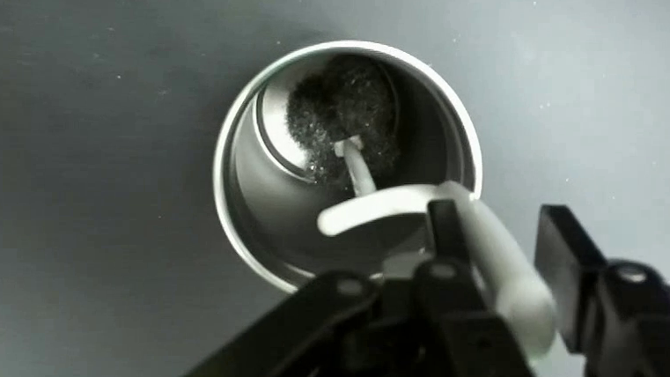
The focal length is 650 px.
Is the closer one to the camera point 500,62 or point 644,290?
point 644,290

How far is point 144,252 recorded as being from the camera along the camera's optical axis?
0.449 metres

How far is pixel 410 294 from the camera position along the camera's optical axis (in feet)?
0.413

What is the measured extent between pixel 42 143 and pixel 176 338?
6.21 inches

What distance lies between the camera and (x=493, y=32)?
42.0 cm

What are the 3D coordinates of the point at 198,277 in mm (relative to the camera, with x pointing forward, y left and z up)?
(454, 93, -61)

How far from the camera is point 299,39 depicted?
421 mm

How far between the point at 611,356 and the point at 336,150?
313mm

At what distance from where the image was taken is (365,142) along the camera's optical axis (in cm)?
42.9

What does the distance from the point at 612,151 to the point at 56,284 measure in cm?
39.1

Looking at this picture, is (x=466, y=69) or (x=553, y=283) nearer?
(x=553, y=283)

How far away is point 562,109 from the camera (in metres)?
0.431

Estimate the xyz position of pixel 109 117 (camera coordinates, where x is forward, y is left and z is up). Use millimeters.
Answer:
(431, 145, 46)

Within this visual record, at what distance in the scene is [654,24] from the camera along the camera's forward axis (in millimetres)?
420

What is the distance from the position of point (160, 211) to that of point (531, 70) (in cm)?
26.7

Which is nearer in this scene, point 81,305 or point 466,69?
point 466,69

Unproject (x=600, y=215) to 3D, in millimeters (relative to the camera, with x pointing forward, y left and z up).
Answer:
(446, -188, -19)

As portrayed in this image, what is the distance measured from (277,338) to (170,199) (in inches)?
13.82

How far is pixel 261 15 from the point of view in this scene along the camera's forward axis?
41.8 cm

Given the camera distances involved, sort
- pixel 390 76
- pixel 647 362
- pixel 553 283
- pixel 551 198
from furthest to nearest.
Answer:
pixel 551 198 → pixel 390 76 → pixel 553 283 → pixel 647 362

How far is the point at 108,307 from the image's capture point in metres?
0.457

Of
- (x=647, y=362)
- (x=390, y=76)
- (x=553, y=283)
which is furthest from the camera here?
(x=390, y=76)

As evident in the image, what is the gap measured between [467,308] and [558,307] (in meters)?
0.043
